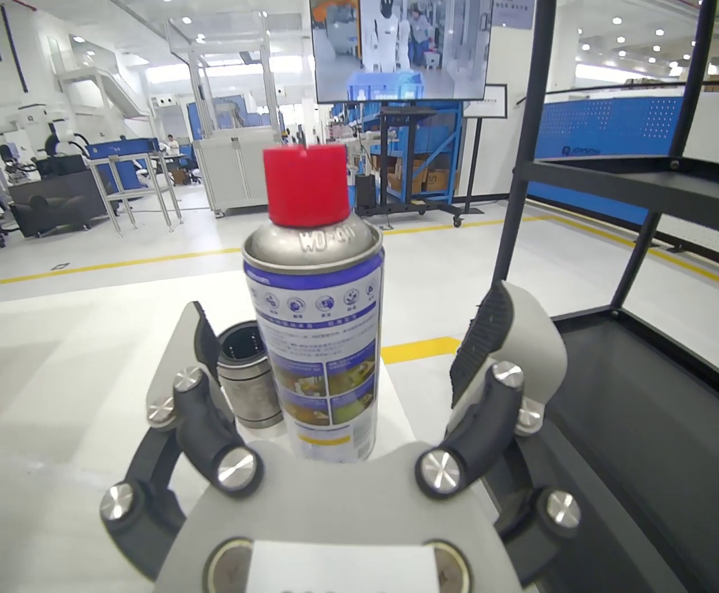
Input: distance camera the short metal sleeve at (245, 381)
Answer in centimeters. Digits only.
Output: 18
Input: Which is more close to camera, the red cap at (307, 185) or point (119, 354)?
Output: red cap at (307, 185)
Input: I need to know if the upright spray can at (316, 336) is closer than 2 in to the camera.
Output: No
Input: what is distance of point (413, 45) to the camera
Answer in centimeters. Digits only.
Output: 229
